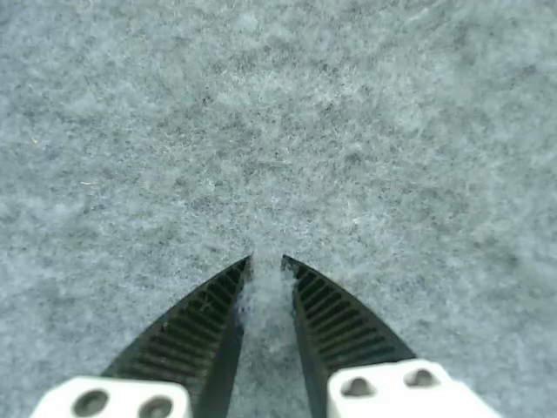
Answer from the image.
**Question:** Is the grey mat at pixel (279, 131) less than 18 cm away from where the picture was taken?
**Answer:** Yes.

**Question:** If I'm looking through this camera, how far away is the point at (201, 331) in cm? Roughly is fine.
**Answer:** 10 cm.

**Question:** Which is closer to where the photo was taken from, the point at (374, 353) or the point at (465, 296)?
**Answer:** The point at (374, 353).

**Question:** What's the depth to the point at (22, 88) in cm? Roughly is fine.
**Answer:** 14 cm.

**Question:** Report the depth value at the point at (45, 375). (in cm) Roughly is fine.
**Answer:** 14 cm.

